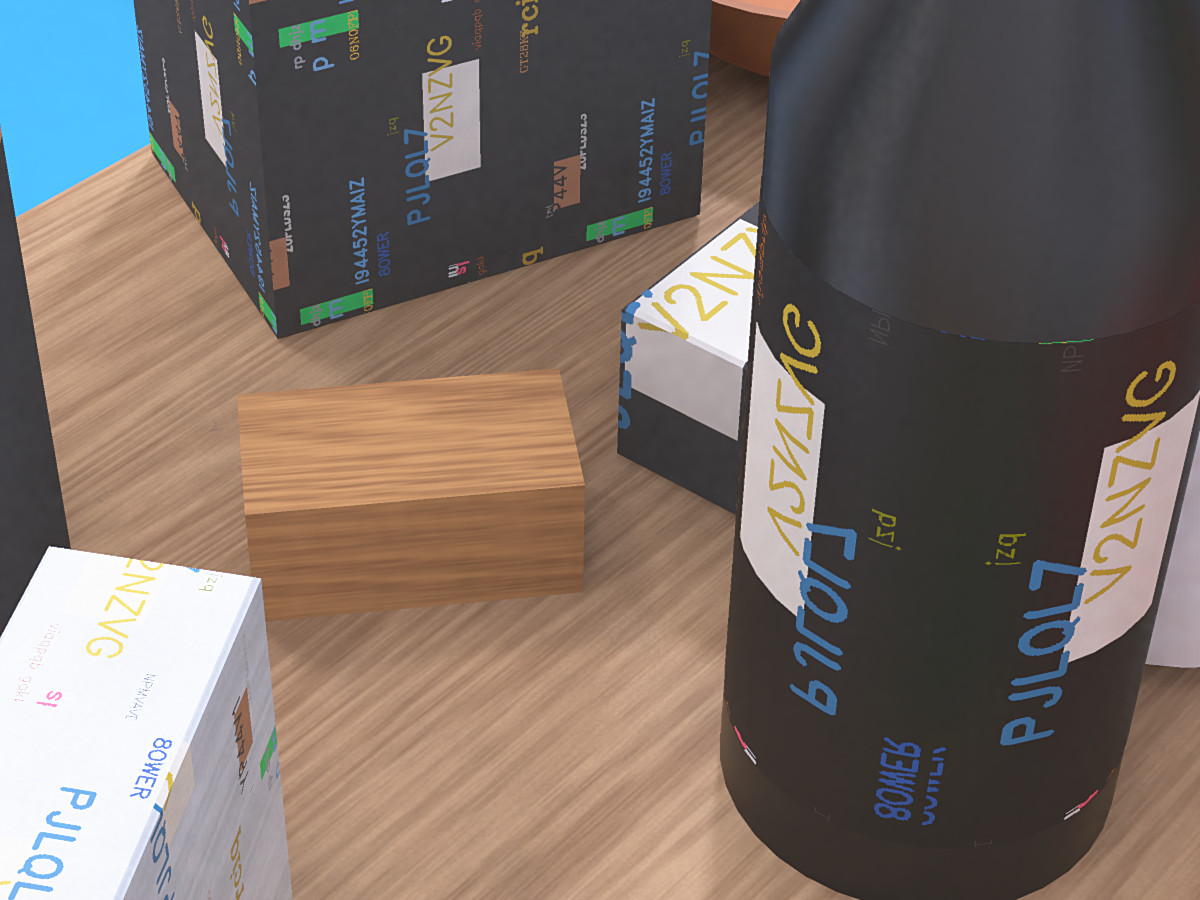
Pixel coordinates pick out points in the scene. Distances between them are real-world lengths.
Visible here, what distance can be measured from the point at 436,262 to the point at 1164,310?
207 millimetres

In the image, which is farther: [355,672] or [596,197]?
[596,197]

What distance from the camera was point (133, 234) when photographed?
0.50 metres

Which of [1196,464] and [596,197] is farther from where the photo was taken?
[596,197]

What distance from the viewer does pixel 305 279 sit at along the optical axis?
472 millimetres

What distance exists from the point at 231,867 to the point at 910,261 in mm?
119

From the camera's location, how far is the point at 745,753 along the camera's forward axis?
14.99 inches

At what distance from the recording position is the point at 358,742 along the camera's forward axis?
400mm

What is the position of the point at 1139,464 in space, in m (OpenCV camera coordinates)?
(0.071, 0.002, 0.324)

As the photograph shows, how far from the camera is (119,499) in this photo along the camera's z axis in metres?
0.44

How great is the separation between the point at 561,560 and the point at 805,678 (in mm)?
77

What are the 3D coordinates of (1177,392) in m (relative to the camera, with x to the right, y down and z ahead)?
(0.075, -0.007, 0.320)

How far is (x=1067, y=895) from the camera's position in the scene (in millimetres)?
379

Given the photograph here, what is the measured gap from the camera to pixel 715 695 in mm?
410

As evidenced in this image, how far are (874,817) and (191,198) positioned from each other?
0.22 m

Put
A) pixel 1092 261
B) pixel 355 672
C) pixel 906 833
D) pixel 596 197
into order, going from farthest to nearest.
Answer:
1. pixel 596 197
2. pixel 355 672
3. pixel 906 833
4. pixel 1092 261

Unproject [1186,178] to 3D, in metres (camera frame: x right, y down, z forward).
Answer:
(0.070, -0.032, 0.295)

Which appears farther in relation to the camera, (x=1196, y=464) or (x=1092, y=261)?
(x=1196, y=464)

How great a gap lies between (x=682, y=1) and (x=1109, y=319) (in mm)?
192

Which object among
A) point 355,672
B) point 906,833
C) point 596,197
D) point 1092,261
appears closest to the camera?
point 1092,261

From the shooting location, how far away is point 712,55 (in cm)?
56.0

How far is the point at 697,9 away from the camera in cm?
47.8

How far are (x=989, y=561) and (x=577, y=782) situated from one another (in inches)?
3.73
